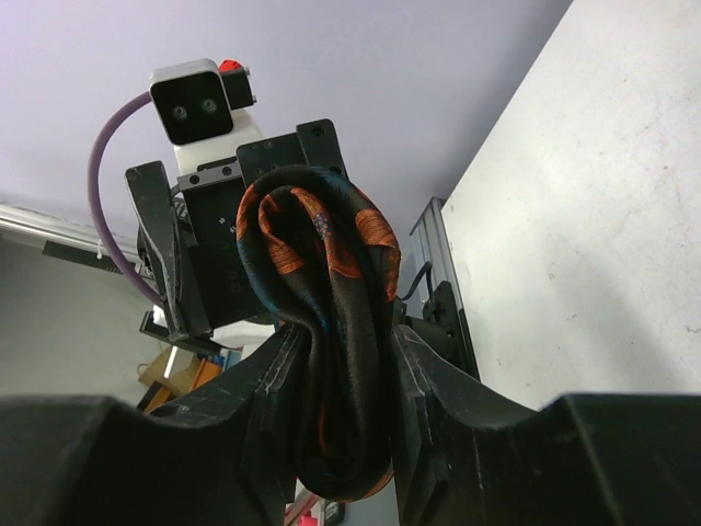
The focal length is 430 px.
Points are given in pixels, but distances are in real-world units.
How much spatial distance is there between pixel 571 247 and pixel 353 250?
0.343 m

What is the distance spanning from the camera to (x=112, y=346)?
8.699 ft

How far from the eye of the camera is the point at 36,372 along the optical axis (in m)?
2.544

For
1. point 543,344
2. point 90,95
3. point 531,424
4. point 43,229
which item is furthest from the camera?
point 43,229

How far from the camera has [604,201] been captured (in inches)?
14.70

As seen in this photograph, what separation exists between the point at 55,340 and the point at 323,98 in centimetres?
273.4

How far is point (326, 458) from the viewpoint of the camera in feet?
0.355

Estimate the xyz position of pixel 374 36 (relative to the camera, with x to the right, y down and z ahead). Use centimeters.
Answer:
(3.5, -30.4, 57.9)

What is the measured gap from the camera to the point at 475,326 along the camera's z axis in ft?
1.687

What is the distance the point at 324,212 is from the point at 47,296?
3174 mm

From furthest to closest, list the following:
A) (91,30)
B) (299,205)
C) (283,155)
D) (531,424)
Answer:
(91,30) → (283,155) → (299,205) → (531,424)

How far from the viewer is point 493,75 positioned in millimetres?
605

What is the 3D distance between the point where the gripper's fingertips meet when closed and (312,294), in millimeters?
32

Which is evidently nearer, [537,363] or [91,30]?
[537,363]

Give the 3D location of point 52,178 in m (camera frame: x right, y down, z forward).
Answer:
(-0.513, -0.144, 0.738)

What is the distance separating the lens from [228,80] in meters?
0.263

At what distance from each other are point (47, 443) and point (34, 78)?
79.1 cm

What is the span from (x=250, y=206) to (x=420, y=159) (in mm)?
605

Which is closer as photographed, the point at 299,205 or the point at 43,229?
the point at 299,205

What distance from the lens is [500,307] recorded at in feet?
1.566

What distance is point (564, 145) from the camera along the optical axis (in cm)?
44.9

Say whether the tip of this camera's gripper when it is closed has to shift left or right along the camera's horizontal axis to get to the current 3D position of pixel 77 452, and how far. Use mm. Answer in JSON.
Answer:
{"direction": "left", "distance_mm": 16}

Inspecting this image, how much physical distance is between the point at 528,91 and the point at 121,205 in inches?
27.15

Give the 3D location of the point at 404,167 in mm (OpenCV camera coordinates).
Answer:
(93, -155, 711)

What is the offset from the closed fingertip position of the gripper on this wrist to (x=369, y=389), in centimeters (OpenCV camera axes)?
(0.8, 1.3, -4.1)

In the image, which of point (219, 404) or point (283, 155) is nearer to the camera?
point (219, 404)

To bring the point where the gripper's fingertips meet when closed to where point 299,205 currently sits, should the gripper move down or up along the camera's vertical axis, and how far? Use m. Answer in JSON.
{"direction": "up", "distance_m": 0.036}
